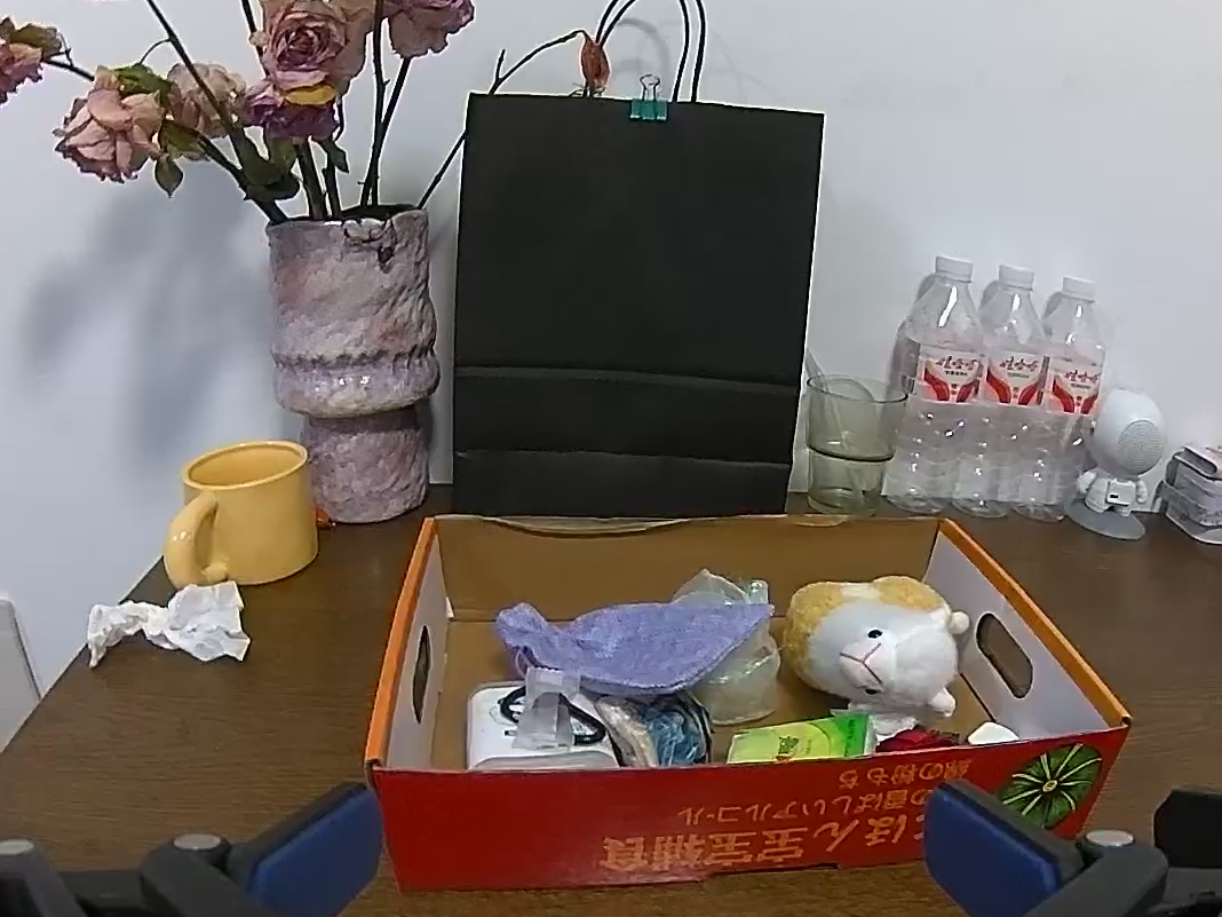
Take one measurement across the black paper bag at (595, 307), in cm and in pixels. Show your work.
Physical size ≈ 25.3 cm
Opposite edges: (453, 298), (806, 322)
Size in the image = √((806 − 453)² + (322 − 298)²) = 354 px
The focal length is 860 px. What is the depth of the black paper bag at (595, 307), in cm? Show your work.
Distance = focal length × physical size ÷ size in the image = 860 × 25.3 ÷ 354 = 61.5 cm
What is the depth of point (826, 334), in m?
0.718
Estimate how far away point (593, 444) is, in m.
0.630
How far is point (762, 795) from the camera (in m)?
0.325
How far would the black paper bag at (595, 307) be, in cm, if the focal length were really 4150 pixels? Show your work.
Distance = focal length × physical size ÷ size in the image = 4150 × 25.3 ÷ 354 = 296.6 cm
